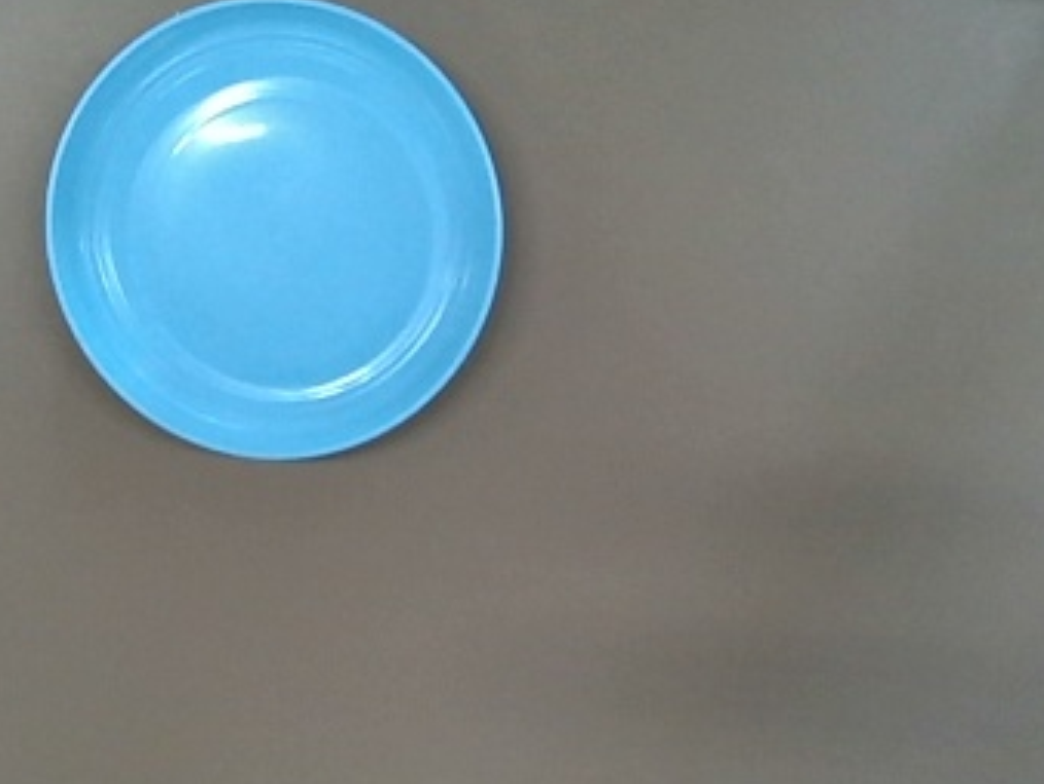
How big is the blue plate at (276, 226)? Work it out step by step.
Physical size: about 20.2 cm
Opposite edges: (109, 63), (441, 395)
Apparent size = sqrt((441 - 109)^2 + (395 - 63)^2) = 470 px
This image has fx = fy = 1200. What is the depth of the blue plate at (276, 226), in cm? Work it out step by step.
Depth = focal length * physical size / apparent size = 1200 * 20.2 / 470 = 51.6 cm
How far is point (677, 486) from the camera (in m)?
0.556
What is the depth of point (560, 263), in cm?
53.8
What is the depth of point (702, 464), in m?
0.553
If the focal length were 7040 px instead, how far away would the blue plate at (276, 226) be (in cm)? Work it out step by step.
Depth = focal length * physical size / apparent size = 7040 * 20.2 / 470 = 302.6 cm
